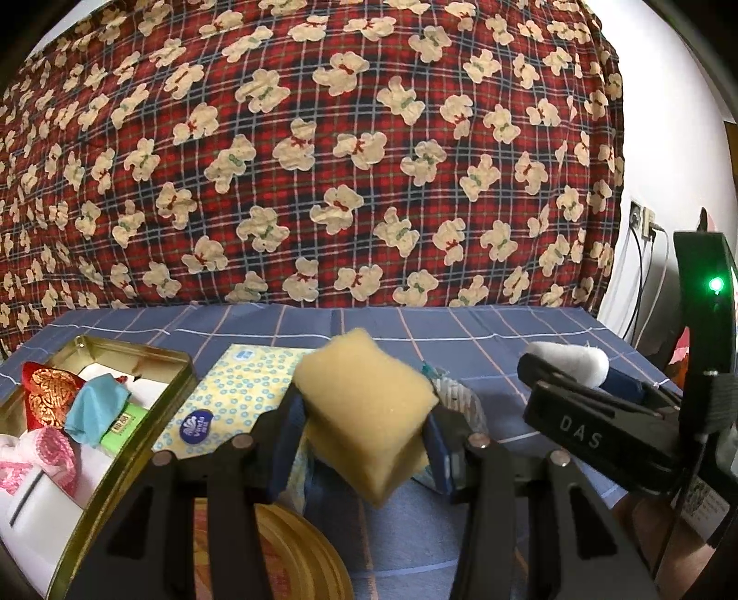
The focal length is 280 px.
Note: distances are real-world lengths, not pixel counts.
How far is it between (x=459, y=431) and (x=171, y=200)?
1.443 feet

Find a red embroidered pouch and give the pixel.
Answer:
(46, 397)

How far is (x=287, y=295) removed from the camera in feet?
1.433

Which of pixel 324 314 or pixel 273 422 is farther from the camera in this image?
pixel 324 314

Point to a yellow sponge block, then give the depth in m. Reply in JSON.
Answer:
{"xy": [365, 406], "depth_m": 0.097}

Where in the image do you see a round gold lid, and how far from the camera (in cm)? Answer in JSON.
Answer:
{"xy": [295, 554], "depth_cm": 8.0}

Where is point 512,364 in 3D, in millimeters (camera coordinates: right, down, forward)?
(185, 60, 307)

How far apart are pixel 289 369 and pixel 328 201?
0.264m

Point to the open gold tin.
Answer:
(139, 416)

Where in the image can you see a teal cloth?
(95, 406)

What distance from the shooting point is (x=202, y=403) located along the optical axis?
0.156 metres

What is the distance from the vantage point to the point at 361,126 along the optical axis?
1.065 ft

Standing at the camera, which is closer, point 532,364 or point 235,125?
point 532,364

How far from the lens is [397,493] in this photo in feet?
0.525

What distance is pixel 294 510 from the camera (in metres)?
0.121

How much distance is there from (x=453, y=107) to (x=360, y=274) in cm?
30.8

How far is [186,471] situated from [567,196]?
635 mm

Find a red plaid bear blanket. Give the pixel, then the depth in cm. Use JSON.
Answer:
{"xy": [323, 162], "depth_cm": 34.0}

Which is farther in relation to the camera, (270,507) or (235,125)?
(235,125)

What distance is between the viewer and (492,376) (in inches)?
11.28

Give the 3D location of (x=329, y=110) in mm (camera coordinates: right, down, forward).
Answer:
(-42, -276, 304)

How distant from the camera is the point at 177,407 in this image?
17.0cm

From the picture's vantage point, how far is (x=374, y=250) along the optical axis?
1.379 ft
